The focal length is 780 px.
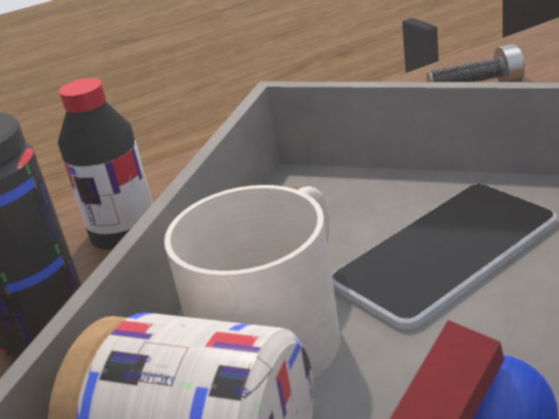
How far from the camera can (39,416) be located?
1.272ft

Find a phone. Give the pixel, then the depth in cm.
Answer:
(442, 254), 51.1 cm

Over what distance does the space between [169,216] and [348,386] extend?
157mm

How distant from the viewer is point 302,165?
662mm

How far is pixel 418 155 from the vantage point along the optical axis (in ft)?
2.034

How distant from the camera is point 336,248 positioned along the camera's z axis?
1.807ft

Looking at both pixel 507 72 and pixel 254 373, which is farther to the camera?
pixel 507 72

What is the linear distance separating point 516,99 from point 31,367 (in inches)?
15.03

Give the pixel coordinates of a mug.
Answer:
(254, 242)

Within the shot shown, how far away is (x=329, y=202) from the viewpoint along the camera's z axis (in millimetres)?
605

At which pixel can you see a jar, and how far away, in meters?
(2, 228), 0.450 meters

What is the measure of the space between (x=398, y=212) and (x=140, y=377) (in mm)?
289

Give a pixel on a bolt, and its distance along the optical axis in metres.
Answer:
[487, 70], 0.728 metres

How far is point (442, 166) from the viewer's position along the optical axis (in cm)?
61.8

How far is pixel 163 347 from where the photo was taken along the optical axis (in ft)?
1.143

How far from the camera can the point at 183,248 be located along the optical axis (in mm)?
454

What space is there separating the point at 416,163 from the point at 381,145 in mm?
32

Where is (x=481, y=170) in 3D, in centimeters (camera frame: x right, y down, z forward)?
(15.9, -3.0, 60.9)

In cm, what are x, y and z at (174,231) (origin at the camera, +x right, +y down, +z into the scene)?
(-5.9, 1.2, 44.2)

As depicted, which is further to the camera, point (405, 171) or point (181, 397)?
point (405, 171)
